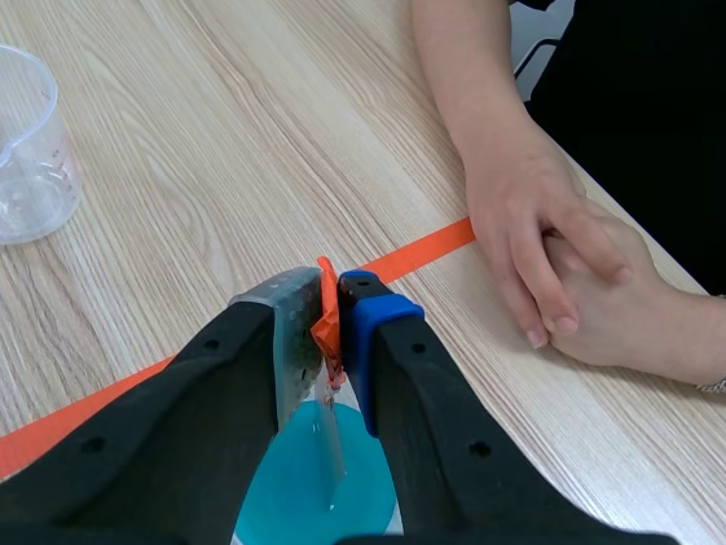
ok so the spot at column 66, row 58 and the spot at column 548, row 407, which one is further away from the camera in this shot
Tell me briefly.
The spot at column 66, row 58.
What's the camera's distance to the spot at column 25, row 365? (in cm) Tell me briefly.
Maybe 28.2 cm.
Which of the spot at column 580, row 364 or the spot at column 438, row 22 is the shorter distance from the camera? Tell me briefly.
The spot at column 580, row 364.
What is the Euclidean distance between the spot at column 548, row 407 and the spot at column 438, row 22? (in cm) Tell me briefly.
About 33.0 cm.
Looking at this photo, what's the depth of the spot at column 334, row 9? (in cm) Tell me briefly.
50.1 cm from the camera.
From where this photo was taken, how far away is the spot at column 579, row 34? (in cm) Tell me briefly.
I'd estimate 47.3 cm.
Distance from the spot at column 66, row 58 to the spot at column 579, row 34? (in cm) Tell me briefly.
The distance is about 45.0 cm.
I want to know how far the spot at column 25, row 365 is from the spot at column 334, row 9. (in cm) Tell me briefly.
roughly 41.2 cm
